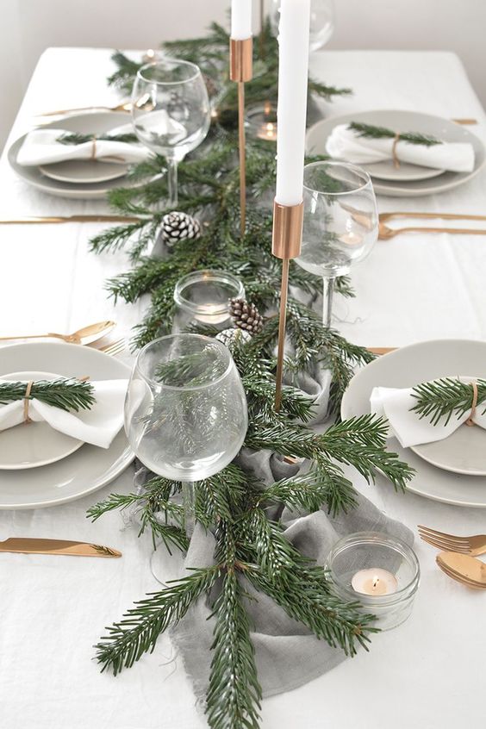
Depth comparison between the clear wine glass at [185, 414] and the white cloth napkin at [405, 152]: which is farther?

The white cloth napkin

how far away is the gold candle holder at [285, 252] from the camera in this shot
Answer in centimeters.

Approx. 134.4 cm

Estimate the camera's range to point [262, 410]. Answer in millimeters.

Approx. 1456 mm

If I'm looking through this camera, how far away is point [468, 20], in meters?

Approx. 2.883 m

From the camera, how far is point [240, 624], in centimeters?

Approx. 126.3 cm

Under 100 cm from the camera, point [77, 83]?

Nope

